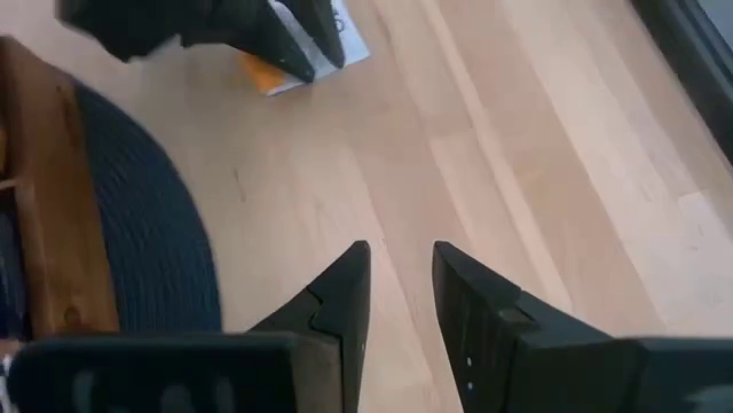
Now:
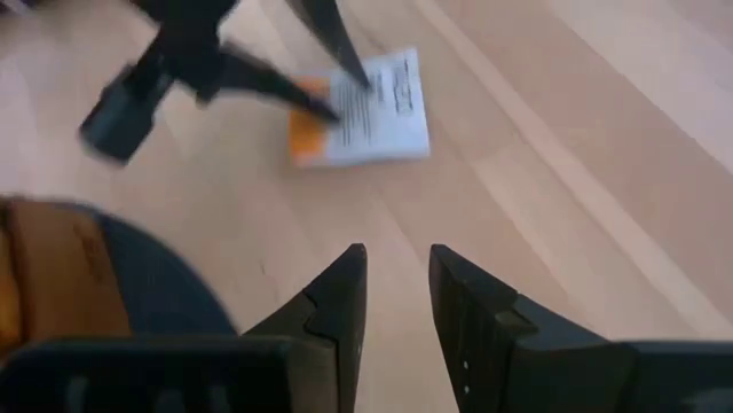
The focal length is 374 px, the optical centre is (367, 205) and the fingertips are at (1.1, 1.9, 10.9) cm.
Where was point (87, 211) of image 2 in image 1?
[67, 76]
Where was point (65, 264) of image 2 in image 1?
[48, 126]
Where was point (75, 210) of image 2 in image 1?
[58, 71]
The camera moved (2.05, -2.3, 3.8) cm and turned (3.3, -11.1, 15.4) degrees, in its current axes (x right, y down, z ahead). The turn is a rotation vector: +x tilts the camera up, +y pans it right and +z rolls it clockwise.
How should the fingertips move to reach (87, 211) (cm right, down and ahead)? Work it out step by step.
In image 1: (67, 76)
Lens distortion: small
Corrected for the turn = (67, 76) rotated by (-3.3, 11.1, -15.4) degrees = (156, 177)
Disparity in x = 156 - 87 = 69 px
Pixels from centre = 156 - 367 = -211 px
Depth = (focal length · move right - pixels from centre · move ahead) / disparity = (374 · 2.05 - (-211) · 3.8) / 69 = (766.7 - (-801.8)) / 69 = 1568.5 / 69 = 22.7 cm
Right of the camera ≈ -17.2 cm
Down from the camera ≈ 0.4 cm
From the fingertips = (right, down, depth) - fingertips = (-17.2, 0.4, 22.7) - (1.1, 1.9, 10.9) = (-18.3, -1.5, 11.8) cm
If I closed now, would that point be between the fingertips? no
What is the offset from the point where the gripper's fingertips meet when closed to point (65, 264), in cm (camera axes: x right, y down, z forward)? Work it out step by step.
In image 1: (48, 126)
Lens distortion: small
Corrected for the turn = (48, 126) rotated by (-3.3, 11.1, -15.4) degrees = (152, 224)
Disparity in x = 152 - 65 = 87 px
Pixels from centre = 152 - 367 = -215 px
Depth = (focal length · move right - pixels from centre · move ahead) / disparity = (374 · 2.05 - (-215) · 3.8) / 87 = (766.7 - (-817)) / 87 = 1583.7 / 87 = 18.2 cm
Right of the camera ≈ -14.9 cm
Down from the camera ≈ 2.9 cm
From the fingertips = (right, down, depth) - fingertips = (-14.9, 2.9, 18.2) - (1.1, 1.9, 10.9) = (-16.0, 1.0, 7.3) cm
If I closed now, would that point be between the fingertips? no
